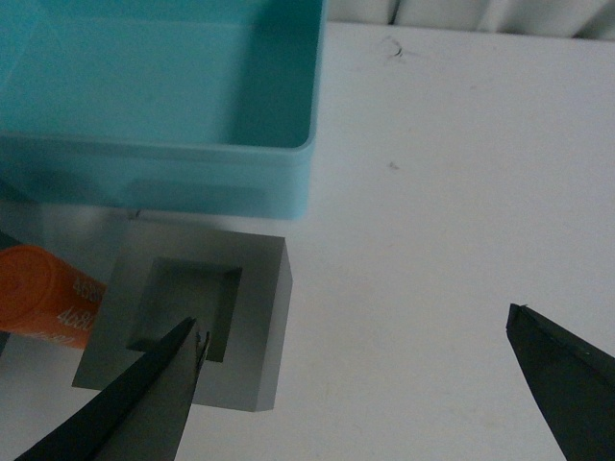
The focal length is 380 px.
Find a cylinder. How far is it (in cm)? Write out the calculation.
Location: (50, 302)
Edge pixels: (36, 337), (56, 257)
Apparent size = sqrt((56 - 36)^2 + (337 - 257)^2) = 82 px
Real size: about 4.6 cm
Distance from the camera = focal length * real size / apparent size = 380 * 4.6 / 82 = 21.3 cm
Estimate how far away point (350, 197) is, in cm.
31.7
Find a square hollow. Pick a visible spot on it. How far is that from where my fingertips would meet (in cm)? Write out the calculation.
Where the fingertips would meet: pixel (338, 321), depth: about 10.0 cm
Square hollow: pixel (183, 288), depth: about 20.9 cm
Ahead = object depth - fingertip depth = 20.9 - 10.0 = 10.9 cm
Right of the fingertips: about -7.6 cm
Down from the fingertips: about 0.7 cm
Total distance = sqrt(ahead^2 + right^2 + down^2) = sqrt(10.9^2 + (-7.6)^2 + 0.7^2) = 13.3 cm
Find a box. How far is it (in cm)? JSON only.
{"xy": [157, 105], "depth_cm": 35.6}
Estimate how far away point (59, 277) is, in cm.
20.6
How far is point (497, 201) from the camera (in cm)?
31.4
